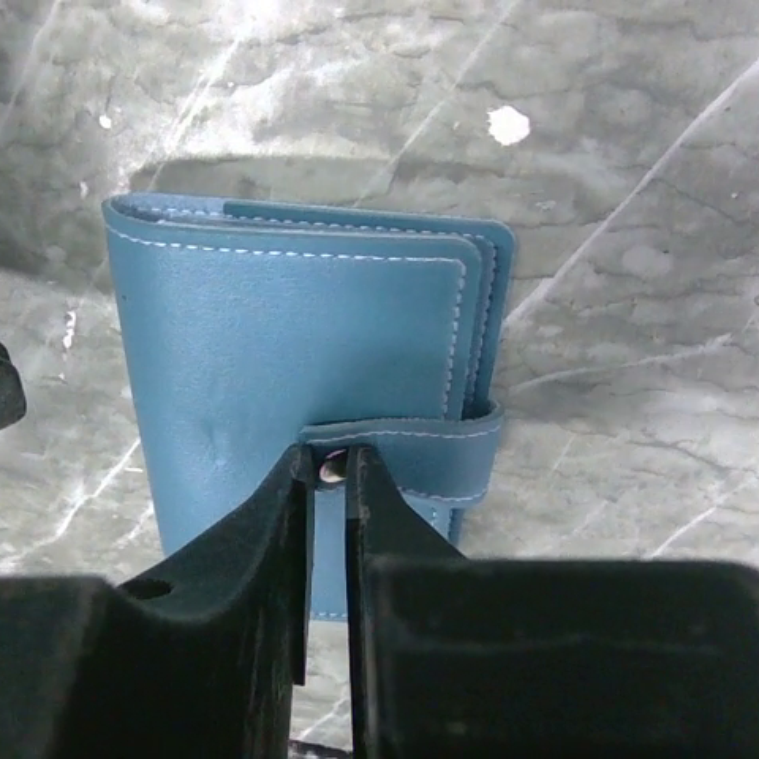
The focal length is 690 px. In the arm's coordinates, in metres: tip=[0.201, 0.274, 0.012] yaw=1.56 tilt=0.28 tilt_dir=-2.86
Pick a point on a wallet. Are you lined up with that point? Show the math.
Wallet: at (309, 315)
Where the gripper would land: (344, 411)
Gap right in the image: about -0.004 m
Gap up in the image: about 0.035 m
Image right, in the arm's axes = (cos(yaw), sin(yaw)) = (cos(1.56), sin(1.56)) = (0.011, 1.000)
Image up, in the arm's axes = (-sin(yaw), cos(yaw)) = (-1.000, 0.011)
Move = gap right * image right + gap up * image up = -0.004 * (0.011, 1.000) + 0.035 * (-1.000, 0.011) = (-0.035, -0.004) m
Target = tip + move = (0.201, 0.274) + (-0.035, -0.004) = (0.166, 0.270) m
Distance to move = sqrt((-0.035)^2 + (-0.004)^2) = 0.035 m
Lined up (within 0.02 m)? 0.035 >= 0.02, so no
